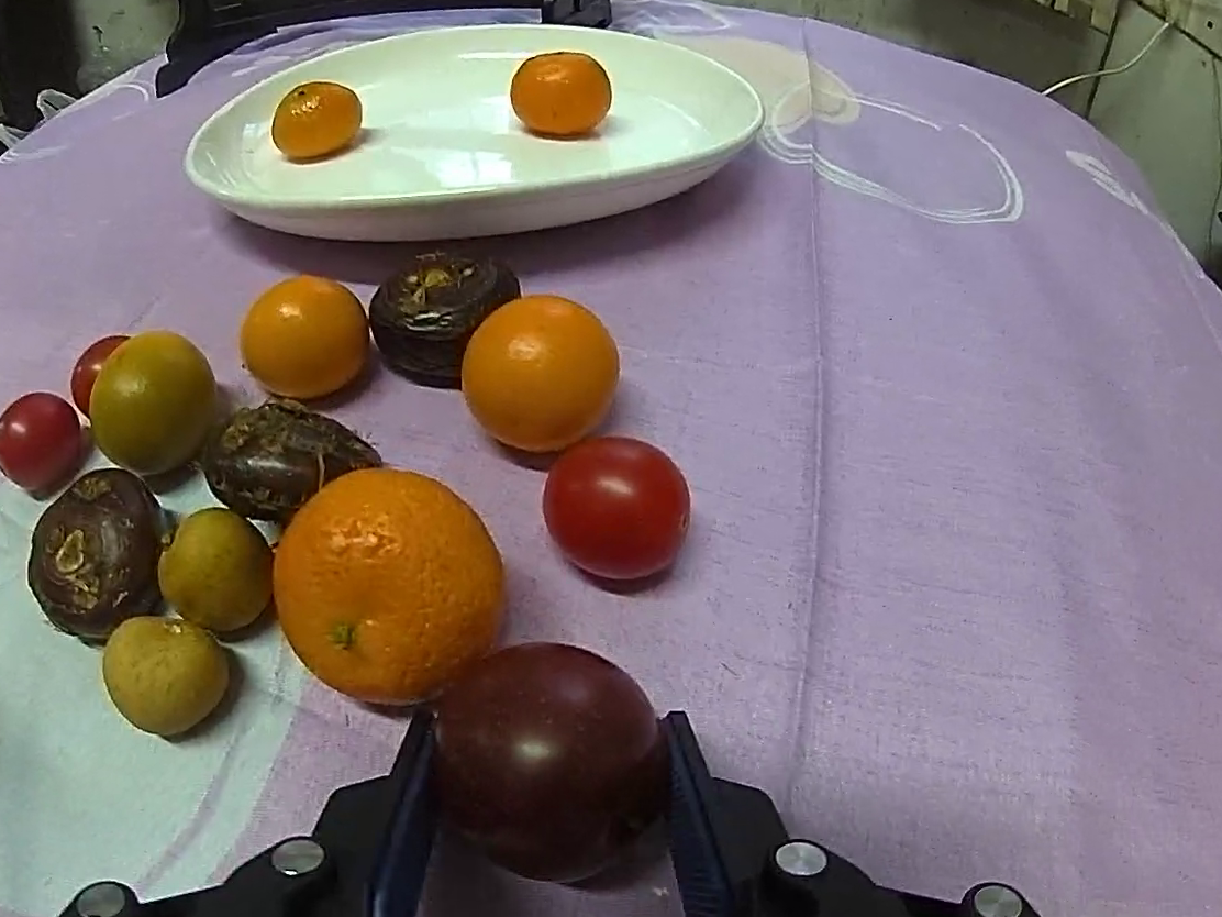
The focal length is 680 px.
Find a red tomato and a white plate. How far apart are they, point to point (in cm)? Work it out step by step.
Red tomato: at (612, 497), depth ≈ 13.2 cm
White plate: at (441, 159), depth ≈ 25.1 cm
Difference in the image plane ≈ 16.9 cm
Depth difference = 25.1 - 13.2 = 11.9 cm
Total distance = sqrt(difference in the image plane^2 + depth difference^2) = sqrt(16.9^2 + 11.9^2) = 20.7 cm
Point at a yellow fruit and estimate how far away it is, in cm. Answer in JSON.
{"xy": [215, 571], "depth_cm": 12.6}
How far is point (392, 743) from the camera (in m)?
0.13
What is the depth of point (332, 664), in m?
0.11
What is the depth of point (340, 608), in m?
0.11
